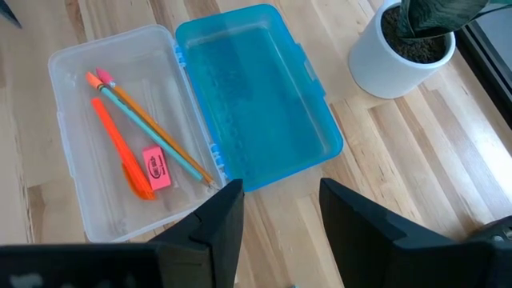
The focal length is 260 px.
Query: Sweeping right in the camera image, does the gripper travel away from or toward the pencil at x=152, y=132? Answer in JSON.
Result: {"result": "away from"}
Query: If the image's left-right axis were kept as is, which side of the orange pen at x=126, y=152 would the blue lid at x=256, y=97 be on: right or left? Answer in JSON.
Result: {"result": "right"}
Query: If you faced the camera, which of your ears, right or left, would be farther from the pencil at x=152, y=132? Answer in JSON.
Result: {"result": "left"}
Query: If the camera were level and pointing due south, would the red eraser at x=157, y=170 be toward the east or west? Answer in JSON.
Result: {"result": "east"}
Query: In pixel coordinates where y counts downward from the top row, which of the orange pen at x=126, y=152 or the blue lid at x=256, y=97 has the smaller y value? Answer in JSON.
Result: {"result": "the blue lid"}
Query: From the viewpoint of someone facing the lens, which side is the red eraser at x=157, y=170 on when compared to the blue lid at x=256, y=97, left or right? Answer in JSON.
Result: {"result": "right"}
